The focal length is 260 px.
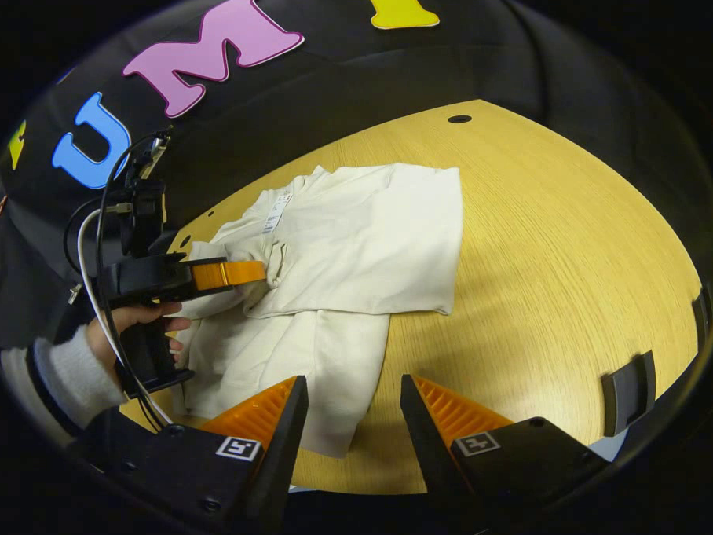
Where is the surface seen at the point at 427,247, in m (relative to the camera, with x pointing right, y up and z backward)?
(0.073, 0.024, -0.252)

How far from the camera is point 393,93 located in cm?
46.8

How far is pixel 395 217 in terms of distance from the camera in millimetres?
301

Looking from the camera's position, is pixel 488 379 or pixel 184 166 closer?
pixel 488 379

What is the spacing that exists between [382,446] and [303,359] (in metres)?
0.119

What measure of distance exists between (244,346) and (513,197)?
15.36 inches

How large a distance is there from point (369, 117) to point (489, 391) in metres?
0.660

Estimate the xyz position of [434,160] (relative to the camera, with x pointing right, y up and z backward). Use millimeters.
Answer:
(130, 199, -368)

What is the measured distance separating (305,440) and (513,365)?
187 mm

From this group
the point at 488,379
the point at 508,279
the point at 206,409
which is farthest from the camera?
the point at 206,409

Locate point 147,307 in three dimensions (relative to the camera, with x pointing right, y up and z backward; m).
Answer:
(-0.188, -0.041, -0.166)

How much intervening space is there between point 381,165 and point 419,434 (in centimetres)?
44.9

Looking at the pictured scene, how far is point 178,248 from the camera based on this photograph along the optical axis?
63.2cm

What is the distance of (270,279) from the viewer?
320 millimetres

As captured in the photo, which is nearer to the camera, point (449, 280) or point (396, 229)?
point (449, 280)

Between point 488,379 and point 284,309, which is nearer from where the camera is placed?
point 488,379

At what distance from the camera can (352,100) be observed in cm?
47.5

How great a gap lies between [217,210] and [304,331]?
1.959 ft

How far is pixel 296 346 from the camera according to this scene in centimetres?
23.3

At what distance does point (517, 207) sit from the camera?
244mm

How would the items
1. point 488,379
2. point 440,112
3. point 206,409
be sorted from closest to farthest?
point 488,379
point 206,409
point 440,112

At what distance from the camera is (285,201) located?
466 mm

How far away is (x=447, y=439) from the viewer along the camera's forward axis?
0.242 feet
